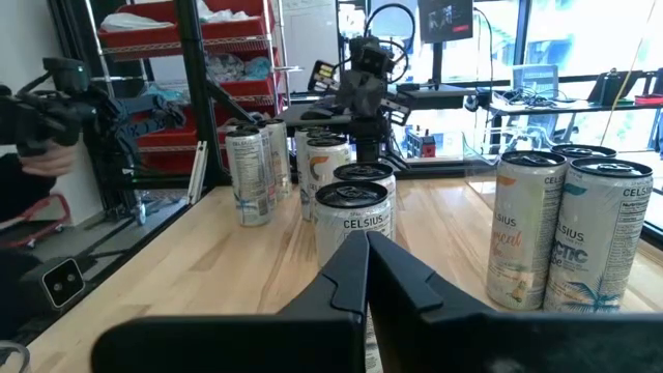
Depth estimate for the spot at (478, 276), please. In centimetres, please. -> 40.5 cm or so.
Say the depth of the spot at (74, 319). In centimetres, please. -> Close to 36.6 cm.
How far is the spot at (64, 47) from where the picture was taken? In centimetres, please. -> 267.2 cm, roughly.
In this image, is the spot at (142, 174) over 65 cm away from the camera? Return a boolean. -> true
